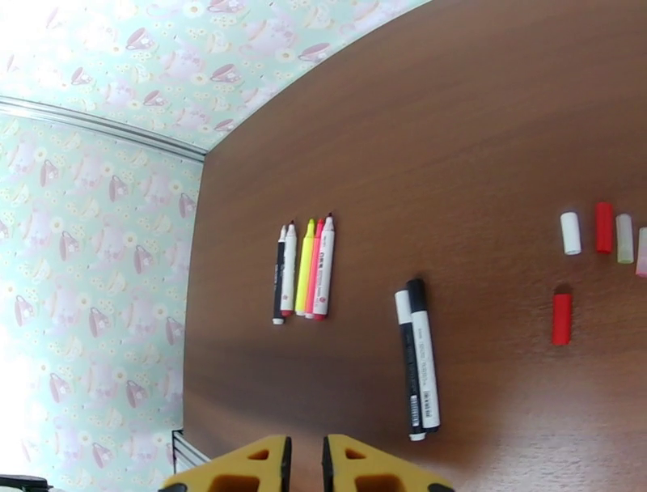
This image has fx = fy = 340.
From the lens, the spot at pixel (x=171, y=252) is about 31.1 inches away.
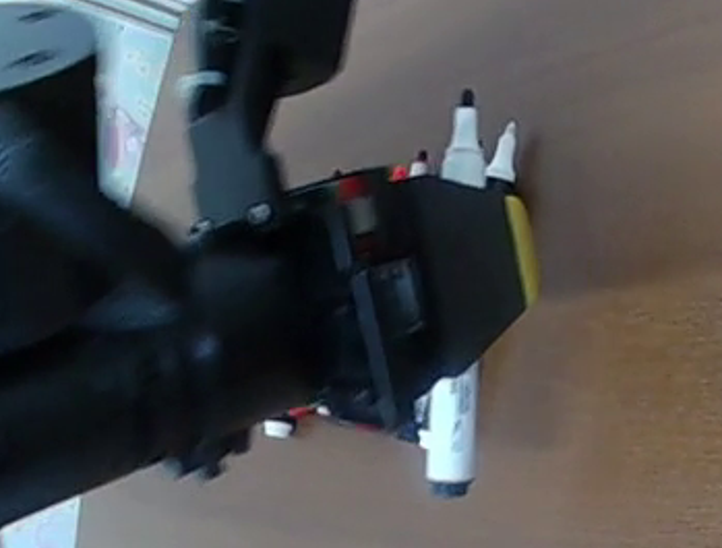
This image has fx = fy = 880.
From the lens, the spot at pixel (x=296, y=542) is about 16.7 inches away.
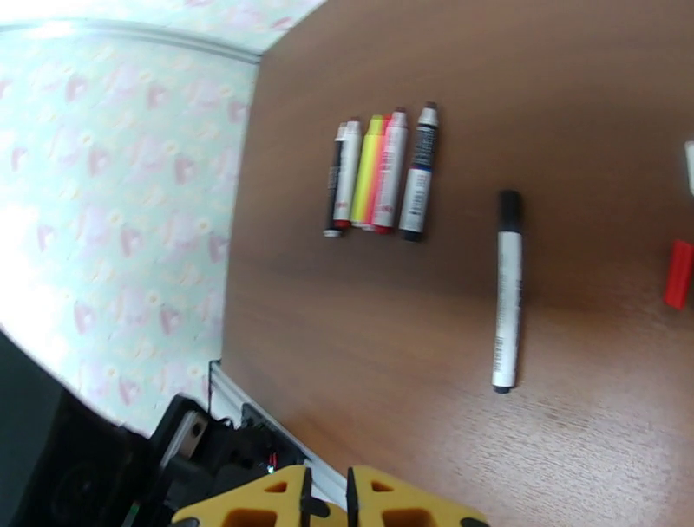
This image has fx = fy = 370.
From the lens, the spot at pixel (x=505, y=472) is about 9.1 inches away.
